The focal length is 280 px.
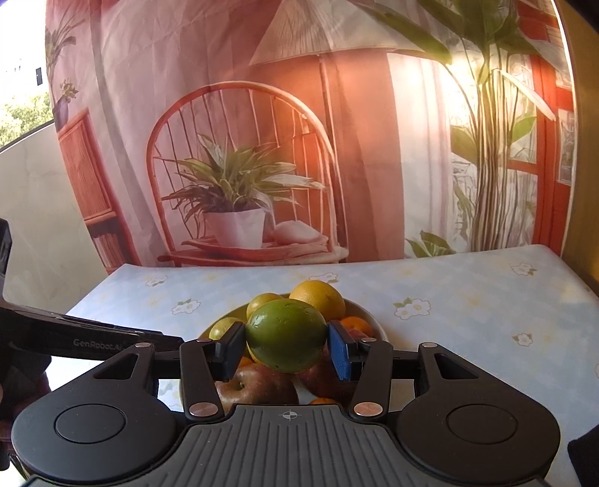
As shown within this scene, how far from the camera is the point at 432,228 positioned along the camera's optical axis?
46.4 centimetres

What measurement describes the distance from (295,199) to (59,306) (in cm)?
97.9

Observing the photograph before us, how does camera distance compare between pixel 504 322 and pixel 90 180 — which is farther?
pixel 90 180

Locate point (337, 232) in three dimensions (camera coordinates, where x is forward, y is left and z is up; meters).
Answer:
(0.507, -0.092, 0.051)

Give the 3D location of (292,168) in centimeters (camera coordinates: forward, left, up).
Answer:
(46.2, -0.8, 15.8)

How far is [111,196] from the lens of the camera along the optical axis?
59.1 cm

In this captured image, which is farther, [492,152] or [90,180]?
[90,180]

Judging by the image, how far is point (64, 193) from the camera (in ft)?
2.392

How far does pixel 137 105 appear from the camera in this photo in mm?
455

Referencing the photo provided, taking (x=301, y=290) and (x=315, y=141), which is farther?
(x=315, y=141)

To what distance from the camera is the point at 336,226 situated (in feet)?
1.642

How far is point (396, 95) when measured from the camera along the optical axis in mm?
359

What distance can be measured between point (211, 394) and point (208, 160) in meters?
0.499

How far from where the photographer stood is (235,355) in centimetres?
11.2

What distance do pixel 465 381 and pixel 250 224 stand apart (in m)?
0.502

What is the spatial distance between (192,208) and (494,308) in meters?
0.559

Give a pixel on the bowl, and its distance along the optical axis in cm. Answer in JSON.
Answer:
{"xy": [379, 327], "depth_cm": 24.5}

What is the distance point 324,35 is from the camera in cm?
33.1
